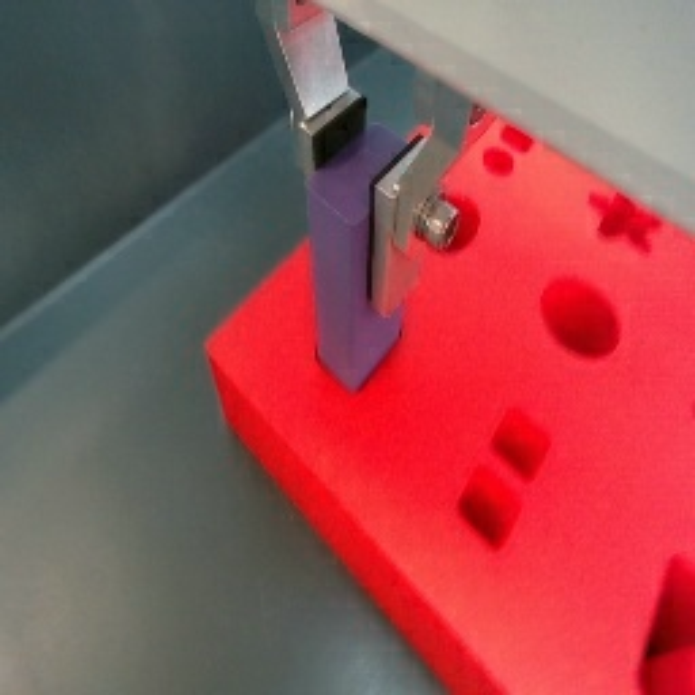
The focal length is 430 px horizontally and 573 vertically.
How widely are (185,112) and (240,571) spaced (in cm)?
21.8

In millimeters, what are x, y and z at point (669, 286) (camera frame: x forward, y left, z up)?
(201, -158, 22)

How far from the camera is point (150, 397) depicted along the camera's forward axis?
0.221 m

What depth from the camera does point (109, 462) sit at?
204mm

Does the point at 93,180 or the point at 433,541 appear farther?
the point at 93,180

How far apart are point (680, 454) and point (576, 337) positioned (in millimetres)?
63

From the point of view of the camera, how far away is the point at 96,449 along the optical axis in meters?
0.207

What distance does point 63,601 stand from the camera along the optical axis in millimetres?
177

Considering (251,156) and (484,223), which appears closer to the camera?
(484,223)

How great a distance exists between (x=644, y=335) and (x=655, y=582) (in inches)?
3.33

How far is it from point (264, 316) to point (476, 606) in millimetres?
118

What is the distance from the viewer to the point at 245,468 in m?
0.206

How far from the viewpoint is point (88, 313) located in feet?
0.800

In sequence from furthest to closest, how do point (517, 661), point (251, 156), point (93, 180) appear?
point (251, 156) > point (93, 180) > point (517, 661)

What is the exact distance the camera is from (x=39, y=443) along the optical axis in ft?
0.681

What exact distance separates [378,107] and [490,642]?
308 millimetres

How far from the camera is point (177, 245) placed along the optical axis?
270 millimetres

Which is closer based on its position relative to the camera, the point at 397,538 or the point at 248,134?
the point at 397,538

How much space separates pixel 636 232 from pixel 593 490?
0.124 metres

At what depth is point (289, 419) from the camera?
0.164 m

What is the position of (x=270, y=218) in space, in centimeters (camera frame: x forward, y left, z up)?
(28.4, 4.7, 6.5)

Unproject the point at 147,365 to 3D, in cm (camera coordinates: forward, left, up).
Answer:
(23.0, 10.5, -0.7)

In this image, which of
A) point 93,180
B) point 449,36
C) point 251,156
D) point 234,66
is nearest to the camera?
point 449,36
